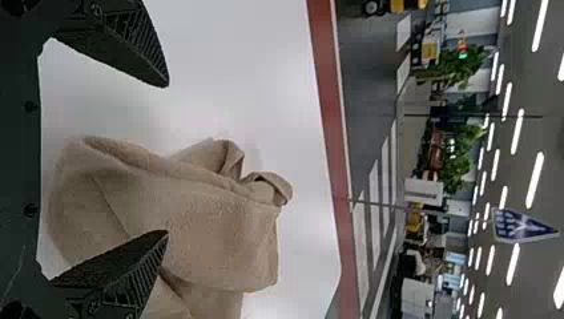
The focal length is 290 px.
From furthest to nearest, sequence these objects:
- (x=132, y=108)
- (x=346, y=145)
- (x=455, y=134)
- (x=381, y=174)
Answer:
(x=455, y=134)
(x=381, y=174)
(x=346, y=145)
(x=132, y=108)

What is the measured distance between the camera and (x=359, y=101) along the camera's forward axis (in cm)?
384.0

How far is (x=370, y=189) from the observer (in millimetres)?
4752

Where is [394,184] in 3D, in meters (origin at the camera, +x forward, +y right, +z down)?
(6.606, 2.579, 0.593)

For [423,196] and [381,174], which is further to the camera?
[423,196]

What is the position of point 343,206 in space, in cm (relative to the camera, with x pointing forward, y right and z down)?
(353.9, 75.8, 59.5)

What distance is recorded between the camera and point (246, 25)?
1.360ft

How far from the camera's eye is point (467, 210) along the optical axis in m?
10.476

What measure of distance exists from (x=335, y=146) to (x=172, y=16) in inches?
114.85

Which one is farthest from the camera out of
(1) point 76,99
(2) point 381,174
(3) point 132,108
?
(2) point 381,174

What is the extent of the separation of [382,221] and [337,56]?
3.829m

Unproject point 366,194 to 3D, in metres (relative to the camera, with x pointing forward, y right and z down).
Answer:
(4.532, 1.327, 0.574)

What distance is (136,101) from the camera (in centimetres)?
27.8

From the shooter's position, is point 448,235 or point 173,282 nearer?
point 173,282

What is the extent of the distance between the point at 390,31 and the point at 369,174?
109.18 inches

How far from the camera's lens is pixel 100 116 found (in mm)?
251

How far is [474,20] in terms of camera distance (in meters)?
11.219

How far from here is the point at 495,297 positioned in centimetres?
644.0

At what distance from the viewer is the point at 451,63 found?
311.46 inches

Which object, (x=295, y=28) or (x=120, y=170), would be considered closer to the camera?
(x=120, y=170)

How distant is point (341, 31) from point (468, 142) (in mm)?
10075

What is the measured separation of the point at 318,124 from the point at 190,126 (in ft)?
1.235

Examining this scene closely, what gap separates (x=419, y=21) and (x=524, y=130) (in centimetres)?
418.6
